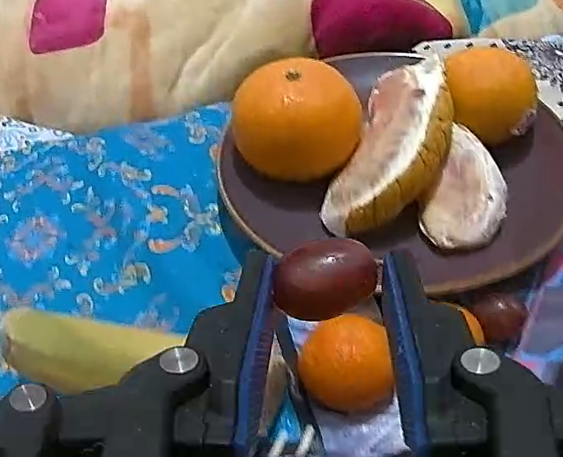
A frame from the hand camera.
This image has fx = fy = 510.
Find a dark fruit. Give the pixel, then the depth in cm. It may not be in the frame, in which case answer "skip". (500, 315), 18.9 centimetres
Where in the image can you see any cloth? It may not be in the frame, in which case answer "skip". (71, 258)
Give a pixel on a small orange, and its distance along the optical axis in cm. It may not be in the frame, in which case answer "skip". (345, 362), 17.3 centimetres
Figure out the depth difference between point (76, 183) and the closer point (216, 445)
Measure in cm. 20.5 centimetres
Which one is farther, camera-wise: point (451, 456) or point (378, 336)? point (378, 336)
